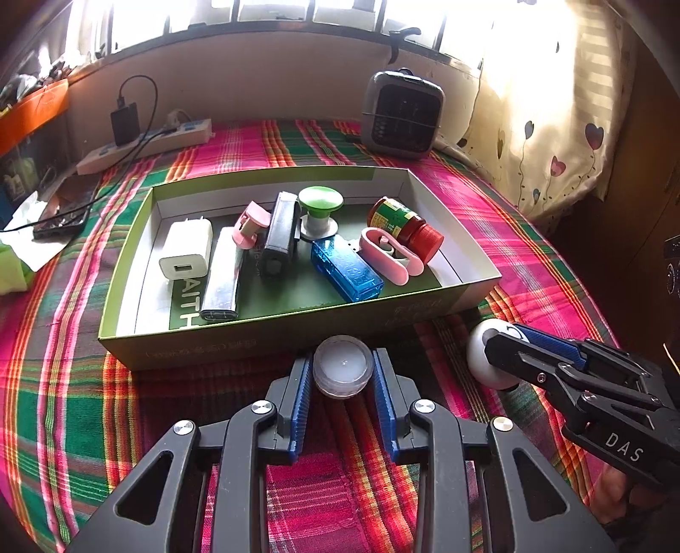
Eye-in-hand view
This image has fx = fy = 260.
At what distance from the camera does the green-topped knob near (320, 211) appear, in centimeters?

17.5 cm

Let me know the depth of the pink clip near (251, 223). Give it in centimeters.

15.7 cm

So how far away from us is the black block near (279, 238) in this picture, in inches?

6.1 in

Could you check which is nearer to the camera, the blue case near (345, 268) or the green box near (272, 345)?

the green box

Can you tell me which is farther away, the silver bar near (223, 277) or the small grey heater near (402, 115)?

the small grey heater

